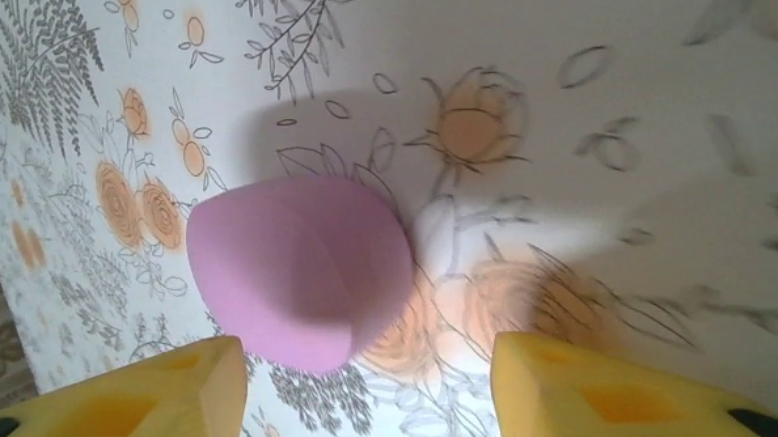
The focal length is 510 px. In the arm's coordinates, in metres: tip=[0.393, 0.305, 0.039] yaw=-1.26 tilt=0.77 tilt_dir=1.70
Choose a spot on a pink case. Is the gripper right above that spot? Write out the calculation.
Pink case: at (299, 275)
Spot straight below the gripper: (444, 303)
Gap right in the image ≈ -0.014 m
Gap up in the image ≈ 0.013 m
Image right, in the arm's axes = (cos(yaw), sin(yaw)) = (cos(-1.26), sin(-1.26)) = (0.306, -0.952)
Image up, in the arm's axes = (-sin(yaw), cos(yaw)) = (0.952, 0.306)
Move = gap right × image right + gap up × image up = -0.014 × (0.306, -0.952) + 0.013 × (0.952, 0.306) = (0.008, 0.017) m
New position = tip + move = (0.393, 0.305) + (0.008, 0.017) = (0.401, 0.322) m
Distance to move = √(0.008² + 0.017²) = 0.019 m
Lined up (within 0.02 m)? 0.019 < 0.02, so yes
